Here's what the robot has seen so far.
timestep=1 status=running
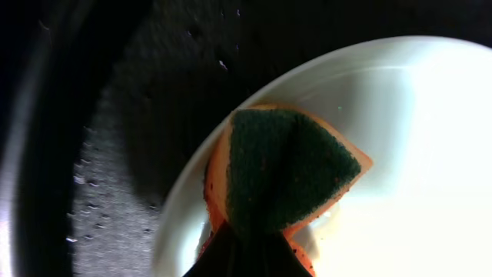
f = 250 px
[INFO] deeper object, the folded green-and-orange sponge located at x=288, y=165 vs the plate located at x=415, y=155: the plate
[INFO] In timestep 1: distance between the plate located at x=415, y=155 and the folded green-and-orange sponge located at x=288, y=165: 7 cm
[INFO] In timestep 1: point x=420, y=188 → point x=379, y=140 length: 3 cm
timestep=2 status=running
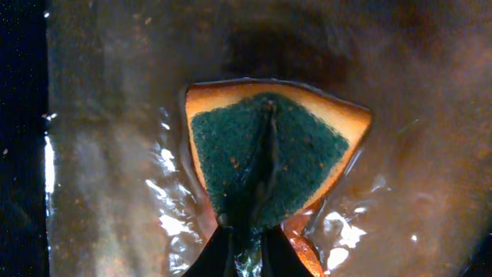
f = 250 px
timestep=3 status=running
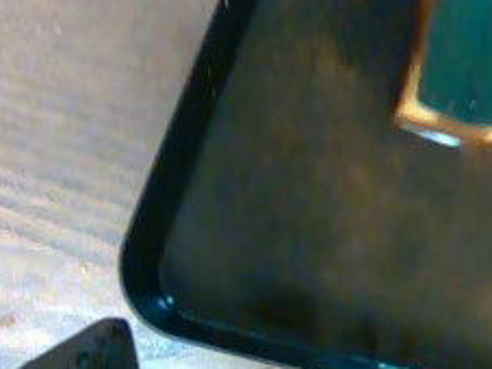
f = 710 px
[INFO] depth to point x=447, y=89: 26 cm
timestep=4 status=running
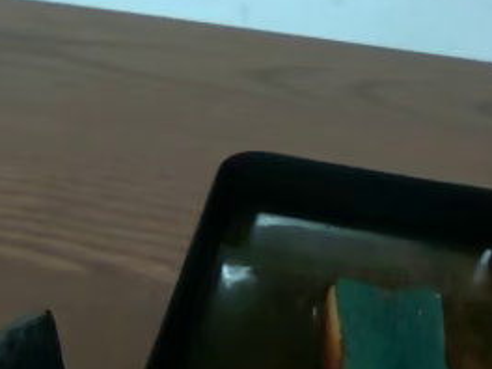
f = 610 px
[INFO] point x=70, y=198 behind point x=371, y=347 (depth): 11 cm
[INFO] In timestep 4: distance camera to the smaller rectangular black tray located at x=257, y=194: 37 cm
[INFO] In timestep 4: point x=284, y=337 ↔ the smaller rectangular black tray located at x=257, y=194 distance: 9 cm
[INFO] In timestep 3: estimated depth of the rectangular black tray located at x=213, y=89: 28 cm
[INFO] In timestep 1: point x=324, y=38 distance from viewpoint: 9 cm
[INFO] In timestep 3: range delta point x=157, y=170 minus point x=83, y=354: 17 cm
